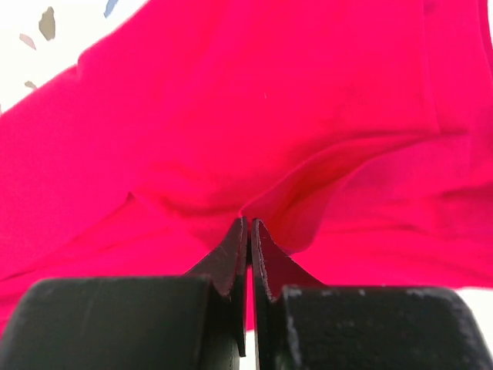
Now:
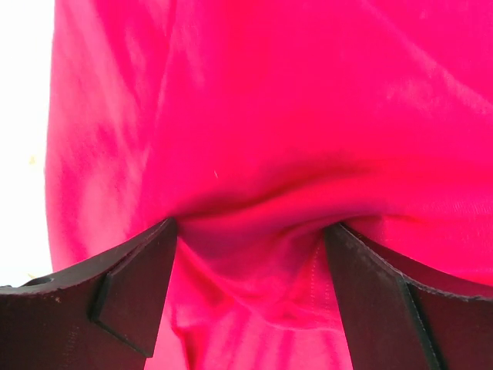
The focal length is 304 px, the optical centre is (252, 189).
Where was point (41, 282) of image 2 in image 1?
on the gripper
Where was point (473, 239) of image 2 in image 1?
out of view
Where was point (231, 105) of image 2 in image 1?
out of view
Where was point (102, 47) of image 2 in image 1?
out of view
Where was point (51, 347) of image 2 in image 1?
on the gripper
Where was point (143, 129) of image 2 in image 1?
out of view
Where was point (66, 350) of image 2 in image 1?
on the gripper
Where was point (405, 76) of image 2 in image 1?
out of view
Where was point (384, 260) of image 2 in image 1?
on the gripper
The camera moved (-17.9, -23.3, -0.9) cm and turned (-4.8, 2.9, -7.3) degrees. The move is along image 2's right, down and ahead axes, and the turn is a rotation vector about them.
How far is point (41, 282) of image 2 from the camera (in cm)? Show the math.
In image 1: it moves with the camera, so can't triangulate
Depth by eye ~ 7.3 cm
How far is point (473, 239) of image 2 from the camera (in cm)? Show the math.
In image 1: out of view, so can't triangulate
Depth by eye ~ 12.4 cm
